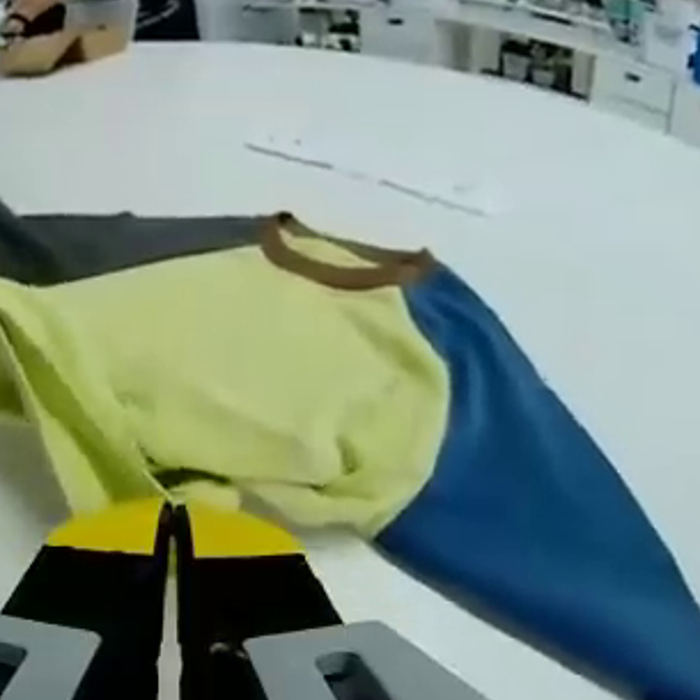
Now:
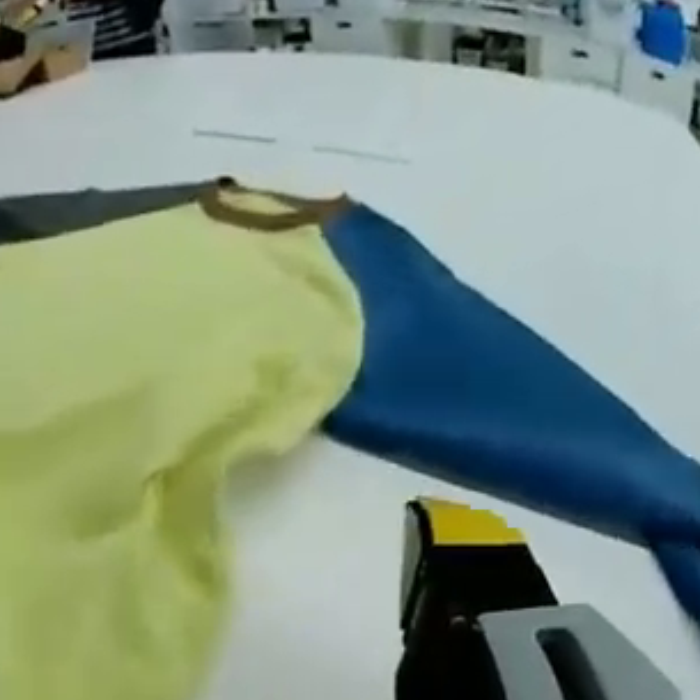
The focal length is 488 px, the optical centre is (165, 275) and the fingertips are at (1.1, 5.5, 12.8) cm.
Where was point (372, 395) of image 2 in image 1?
[435, 508]
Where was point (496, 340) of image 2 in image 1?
[572, 461]
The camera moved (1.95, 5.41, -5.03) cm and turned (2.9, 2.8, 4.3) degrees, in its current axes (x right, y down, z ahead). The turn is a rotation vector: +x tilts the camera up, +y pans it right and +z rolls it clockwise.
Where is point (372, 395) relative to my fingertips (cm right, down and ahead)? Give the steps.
Match in image 1: (435, 508)
Lens distortion: too large to triangulate
Depth by eye ≈ 21.8 cm
Right of the camera ≈ 10.1 cm
Down from the camera ≈ 5.9 cm
From the fingertips = (right, down, depth) - fingertips = (10.1, 5.9, 21.8) - (1.1, 5.5, 12.8) = (9.0, 0.4, 9.0) cm
Between the fingers? no
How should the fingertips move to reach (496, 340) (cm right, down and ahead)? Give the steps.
Match in image 1: (572, 461)
Lens distortion: too large to triangulate
Depth by eye ≈ 22.8 cm
Right of the camera ≈ 18.7 cm
Down from the camera ≈ 3.7 cm
From the fingertips = (right, down, depth) - fingertips = (18.7, 3.7, 22.8) - (1.1, 5.5, 12.8) = (17.6, -1.8, 10.0) cm
Between the fingers? no
